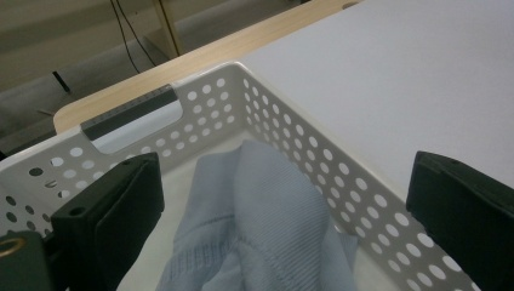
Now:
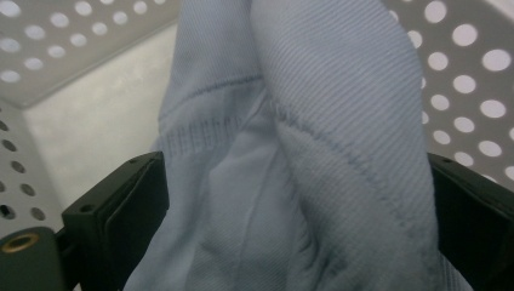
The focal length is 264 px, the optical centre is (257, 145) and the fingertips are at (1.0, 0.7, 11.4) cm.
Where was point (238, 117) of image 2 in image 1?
[229, 241]
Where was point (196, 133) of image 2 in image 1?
[199, 254]
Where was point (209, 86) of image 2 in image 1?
[210, 219]
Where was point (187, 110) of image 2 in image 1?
[194, 237]
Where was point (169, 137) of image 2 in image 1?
[179, 257]
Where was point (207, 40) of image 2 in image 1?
[211, 187]
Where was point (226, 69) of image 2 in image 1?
[222, 207]
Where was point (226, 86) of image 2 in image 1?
[222, 219]
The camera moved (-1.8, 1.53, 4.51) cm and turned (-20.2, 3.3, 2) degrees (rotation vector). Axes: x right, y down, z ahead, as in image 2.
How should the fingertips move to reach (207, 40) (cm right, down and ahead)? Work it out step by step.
In image 1: (211, 187)
Lens distortion: small
Without the rotation = (211, 187) rotated by (20.2, -3.3, -2) degrees = (195, 95)
Disparity in y = 95 - 40 = 55 px
Pixels from centre = 95 - 145 = -50 px
Depth = (focal length · move down - pixels from centre · move ahead) / disparity = (264 · 1.53 - (-50) · 4.51) / 55 = (403.92 - (-225.5)) / 55 = 629.42 / 55 = 11.4 cm
Right of the camera = (x - centre x) · depth / focal length = (207 - 257) · 11.4 / 264 = -2.2 cm
Down from the camera = (y - centre y) · depth / focal length = (40 - 145) · 11.4 / 264 = -4.5 cm
Offset = (right, down, depth) - fingertips = (-2.2, -4.5, 11.4) - (1.0, 0.7, 11.4) = (-3.2, -5.2, 0.0) cm
Between the fingers? no
